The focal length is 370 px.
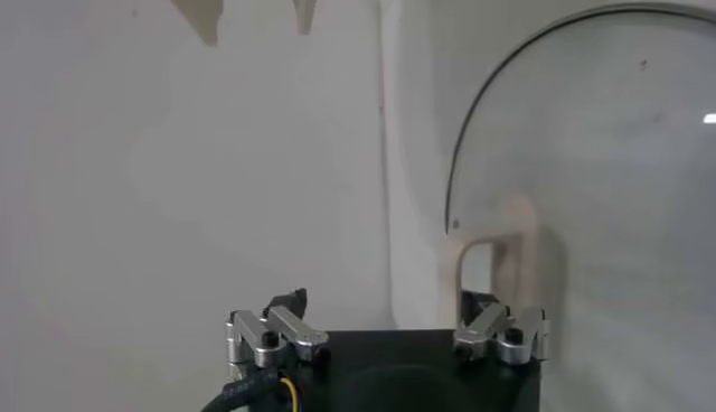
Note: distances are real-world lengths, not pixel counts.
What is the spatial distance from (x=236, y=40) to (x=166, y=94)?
0.118 meters

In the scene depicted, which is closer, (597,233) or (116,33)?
(597,233)

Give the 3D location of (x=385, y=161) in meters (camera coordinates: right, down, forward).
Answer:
(0.036, -0.072, 0.556)

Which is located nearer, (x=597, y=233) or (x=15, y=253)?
(x=597, y=233)

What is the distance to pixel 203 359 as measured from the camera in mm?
555

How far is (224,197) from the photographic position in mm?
523

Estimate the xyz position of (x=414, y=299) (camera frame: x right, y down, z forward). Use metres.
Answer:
(0.070, 0.118, 0.482)

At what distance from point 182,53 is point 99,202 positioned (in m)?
0.228

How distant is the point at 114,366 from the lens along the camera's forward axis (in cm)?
52.8

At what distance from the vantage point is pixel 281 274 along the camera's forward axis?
0.560 meters

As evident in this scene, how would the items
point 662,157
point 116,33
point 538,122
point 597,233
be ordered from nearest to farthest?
1. point 662,157
2. point 597,233
3. point 538,122
4. point 116,33

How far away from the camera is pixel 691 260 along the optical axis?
0.140 metres

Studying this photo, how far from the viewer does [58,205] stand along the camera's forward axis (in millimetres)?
478

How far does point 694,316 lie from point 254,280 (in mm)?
507

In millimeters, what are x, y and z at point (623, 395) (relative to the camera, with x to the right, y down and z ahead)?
(127, 90, 176)

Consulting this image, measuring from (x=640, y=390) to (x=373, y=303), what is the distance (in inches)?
17.87

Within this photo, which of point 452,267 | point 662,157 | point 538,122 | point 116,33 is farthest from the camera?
point 116,33

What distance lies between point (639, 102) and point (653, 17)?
0.032m

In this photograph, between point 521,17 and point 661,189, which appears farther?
point 521,17

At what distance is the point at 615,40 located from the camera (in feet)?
0.528

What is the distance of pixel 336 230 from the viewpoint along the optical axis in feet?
1.865

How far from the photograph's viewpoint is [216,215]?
0.525m

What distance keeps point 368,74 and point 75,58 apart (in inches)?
14.91
